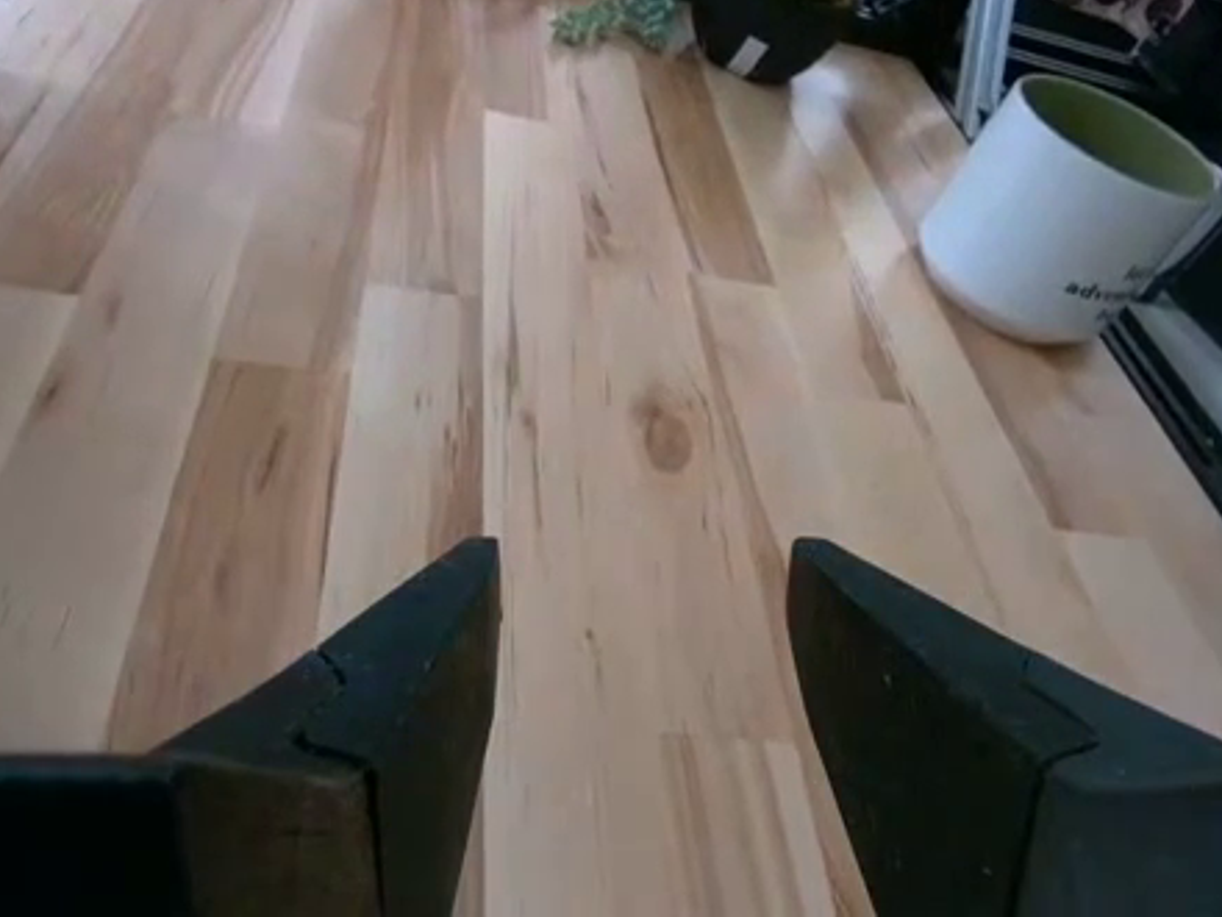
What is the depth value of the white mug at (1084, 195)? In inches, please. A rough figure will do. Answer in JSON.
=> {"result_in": 15}
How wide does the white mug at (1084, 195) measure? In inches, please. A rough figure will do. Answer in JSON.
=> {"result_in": 4}
